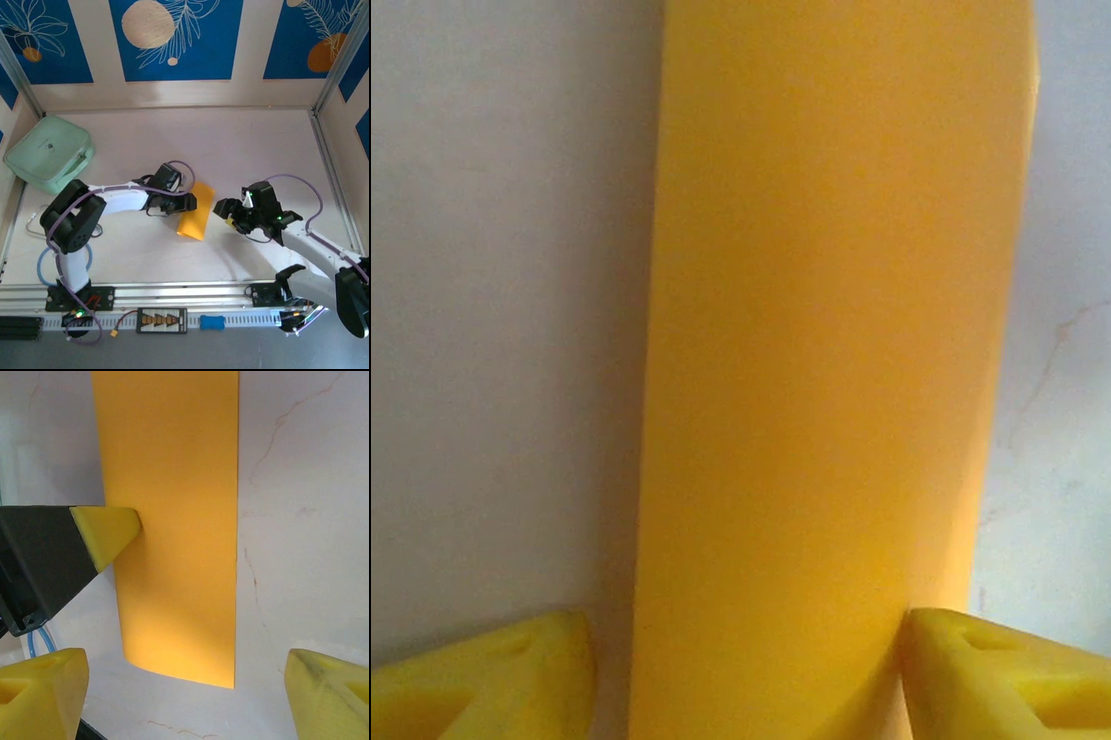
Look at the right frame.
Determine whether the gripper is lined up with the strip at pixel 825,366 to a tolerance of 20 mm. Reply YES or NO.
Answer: NO.
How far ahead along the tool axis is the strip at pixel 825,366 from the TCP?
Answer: 15 mm.
